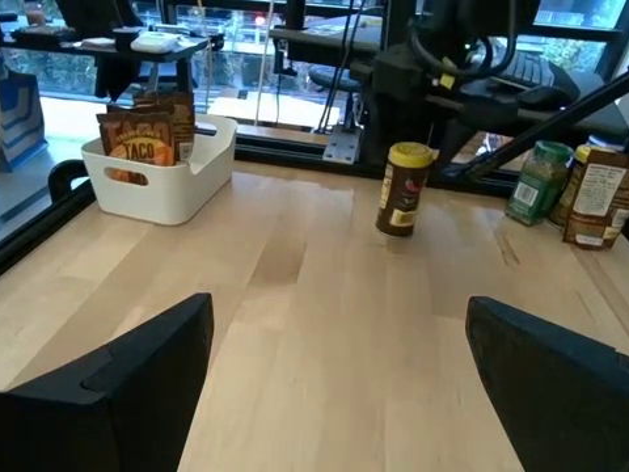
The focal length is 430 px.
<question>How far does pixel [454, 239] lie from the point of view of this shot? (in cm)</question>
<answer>Roughly 54.9 centimeters from the viewpoint.</answer>
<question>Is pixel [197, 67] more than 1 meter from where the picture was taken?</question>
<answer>yes</answer>
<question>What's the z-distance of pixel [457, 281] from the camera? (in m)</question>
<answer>Estimated at 0.476 meters.</answer>
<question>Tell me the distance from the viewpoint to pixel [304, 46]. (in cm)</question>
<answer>Roughly 98.7 centimeters from the viewpoint.</answer>
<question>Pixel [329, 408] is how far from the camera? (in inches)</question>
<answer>Somewhere near 12.6 inches.</answer>
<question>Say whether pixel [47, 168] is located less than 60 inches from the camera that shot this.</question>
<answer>no</answer>
